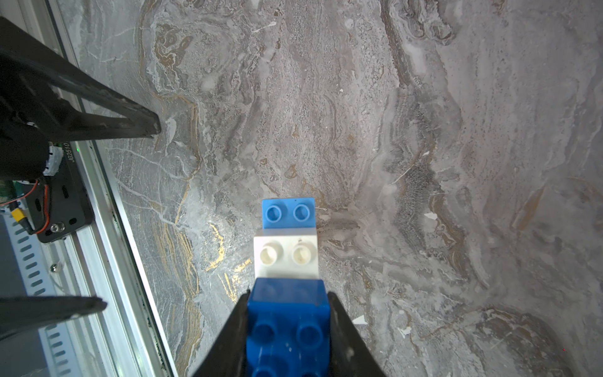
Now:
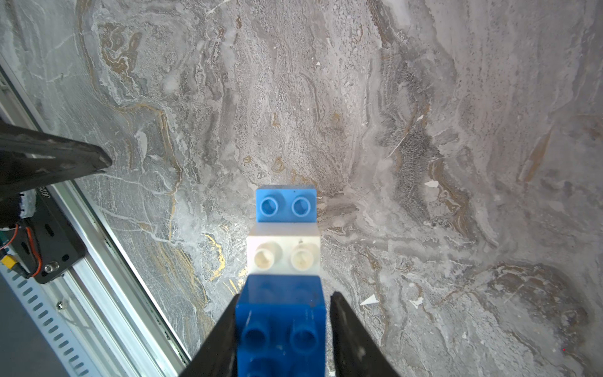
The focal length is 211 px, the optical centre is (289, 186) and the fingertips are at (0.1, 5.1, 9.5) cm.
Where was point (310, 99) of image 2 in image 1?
[330, 119]
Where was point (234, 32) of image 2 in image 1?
[272, 51]
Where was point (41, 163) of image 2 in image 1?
[103, 119]
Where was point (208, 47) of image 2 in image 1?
[248, 59]
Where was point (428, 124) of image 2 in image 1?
[432, 160]
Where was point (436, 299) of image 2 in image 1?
[424, 332]
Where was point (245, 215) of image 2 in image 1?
[251, 213]
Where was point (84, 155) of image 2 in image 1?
[143, 118]
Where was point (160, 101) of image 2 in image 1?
[196, 95]
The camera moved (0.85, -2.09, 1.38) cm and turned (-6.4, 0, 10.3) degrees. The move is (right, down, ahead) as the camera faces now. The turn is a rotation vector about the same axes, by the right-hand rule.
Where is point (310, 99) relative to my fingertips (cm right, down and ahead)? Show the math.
Same point in image 1: (330, 119)
Lens distortion: small
With the camera's turn undone = (330, 119) rotated by (6.4, 0, -10.3) degrees = (316, 85)
Parallax in y = 85 - 99 = -14 px
Pixels from centre = 85 - 186 = -101 px
Depth = (focal length * move down - pixels from centre * move ahead) / parallax = (211 * (-2.09) - (-101) * 1.38) / (-14) = (-440.99 - (-139.38)) / (-14) = -301.61 / (-14) = 21.5 cm
Right of the camera ≈ 2.2 cm
Down from the camera ≈ -8.3 cm
From the fingertips = (right, down, depth) - fingertips = (2.2, -8.3, 21.5) - (0.1, 5.1, 9.5) = (2.1, -13.4, 12.0) cm
Between the fingers? no
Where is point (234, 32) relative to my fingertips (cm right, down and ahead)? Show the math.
Same point in image 1: (272, 51)
Lens distortion: small, but non-square pixels can throw off triangulation
Estimated depth ≈ 21.2 cm
Right of the camera ≈ -5.5 cm
Down from the camera ≈ -14.4 cm
From the fingertips = (right, down, depth) - fingertips = (-5.5, -14.4, 21.2) - (0.1, 5.1, 9.5) = (-5.6, -19.5, 11.7) cm
Between the fingers? no
